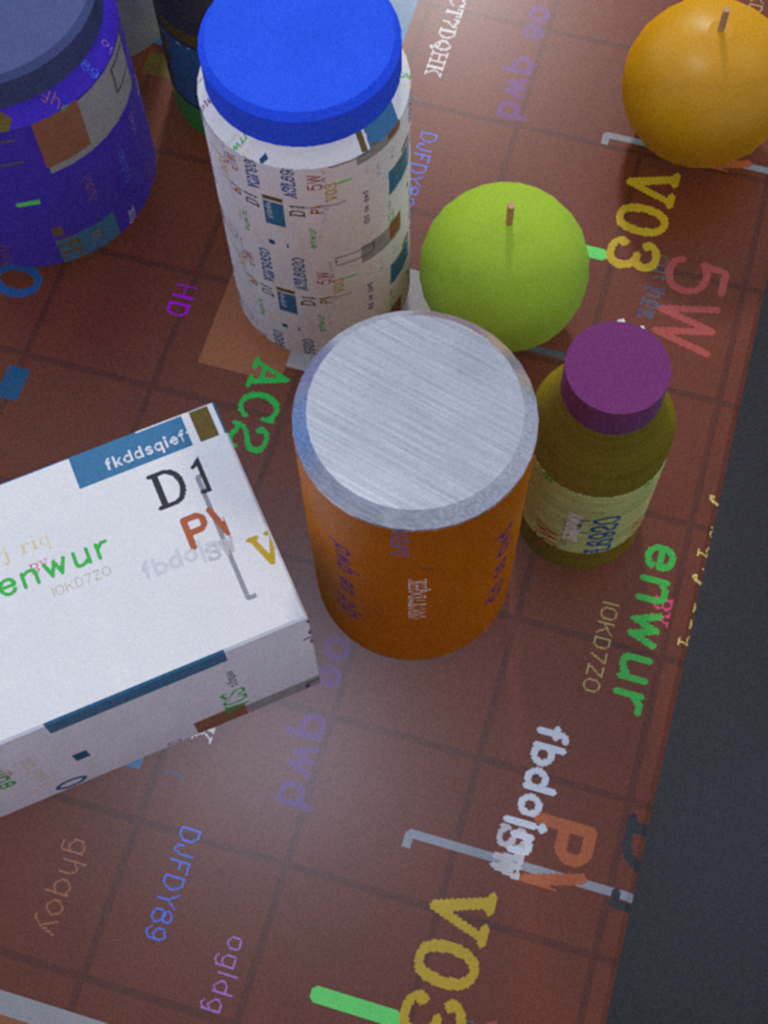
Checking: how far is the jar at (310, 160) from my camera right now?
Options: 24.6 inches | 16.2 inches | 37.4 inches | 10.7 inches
16.2 inches
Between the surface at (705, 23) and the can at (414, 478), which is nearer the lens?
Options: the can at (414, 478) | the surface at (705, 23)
the can at (414, 478)
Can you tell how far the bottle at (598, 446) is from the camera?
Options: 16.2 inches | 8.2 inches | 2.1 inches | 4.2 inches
16.2 inches
